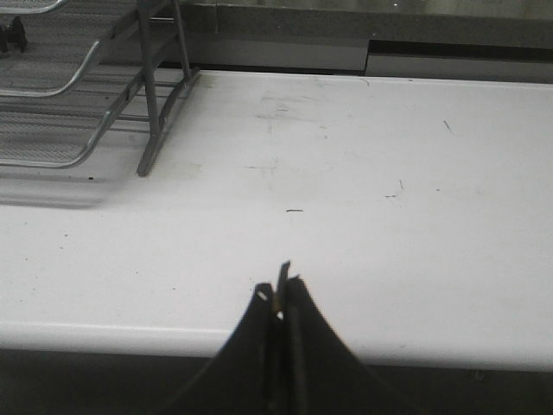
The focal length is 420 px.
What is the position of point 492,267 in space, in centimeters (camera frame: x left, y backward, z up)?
(-17.2, -33.8, -5.5)

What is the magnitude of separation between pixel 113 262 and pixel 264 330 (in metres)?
0.272

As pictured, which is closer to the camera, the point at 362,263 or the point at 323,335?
the point at 323,335

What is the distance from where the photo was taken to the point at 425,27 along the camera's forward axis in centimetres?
60.7

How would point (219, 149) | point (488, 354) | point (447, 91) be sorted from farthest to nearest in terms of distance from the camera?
1. point (447, 91)
2. point (219, 149)
3. point (488, 354)

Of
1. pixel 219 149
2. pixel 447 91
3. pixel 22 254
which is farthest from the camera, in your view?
pixel 447 91

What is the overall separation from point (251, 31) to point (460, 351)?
19.91 inches

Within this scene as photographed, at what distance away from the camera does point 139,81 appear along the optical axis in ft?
1.413

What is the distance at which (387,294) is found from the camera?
0.312 metres

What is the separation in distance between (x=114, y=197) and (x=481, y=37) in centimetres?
54.5

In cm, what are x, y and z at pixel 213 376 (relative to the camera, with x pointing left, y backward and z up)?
(1.0, -7.2, -3.0)

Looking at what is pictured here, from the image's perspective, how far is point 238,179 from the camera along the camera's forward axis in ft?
1.405

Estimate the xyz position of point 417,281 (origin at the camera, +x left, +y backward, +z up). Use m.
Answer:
(-0.109, -0.324, -0.063)

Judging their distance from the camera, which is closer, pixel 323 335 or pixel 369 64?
pixel 323 335

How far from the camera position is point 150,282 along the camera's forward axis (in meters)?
0.314

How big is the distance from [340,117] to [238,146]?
152mm

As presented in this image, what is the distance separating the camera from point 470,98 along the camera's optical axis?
0.610 m

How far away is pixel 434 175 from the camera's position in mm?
446

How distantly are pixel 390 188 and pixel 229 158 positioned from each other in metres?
0.171

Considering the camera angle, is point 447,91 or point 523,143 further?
point 447,91

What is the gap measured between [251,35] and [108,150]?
28.9cm

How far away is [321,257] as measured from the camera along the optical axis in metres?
0.341

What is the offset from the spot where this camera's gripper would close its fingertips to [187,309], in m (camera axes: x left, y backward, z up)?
(0.063, -0.180, -0.045)

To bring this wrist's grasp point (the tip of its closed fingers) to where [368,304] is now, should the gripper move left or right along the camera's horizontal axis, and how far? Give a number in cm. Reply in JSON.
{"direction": "right", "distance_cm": 6.4}

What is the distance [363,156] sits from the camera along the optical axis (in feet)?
1.556

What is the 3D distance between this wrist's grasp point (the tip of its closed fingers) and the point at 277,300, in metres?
0.019

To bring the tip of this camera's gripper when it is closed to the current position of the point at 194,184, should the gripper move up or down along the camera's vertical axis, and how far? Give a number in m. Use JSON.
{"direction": "up", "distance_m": 0.045}
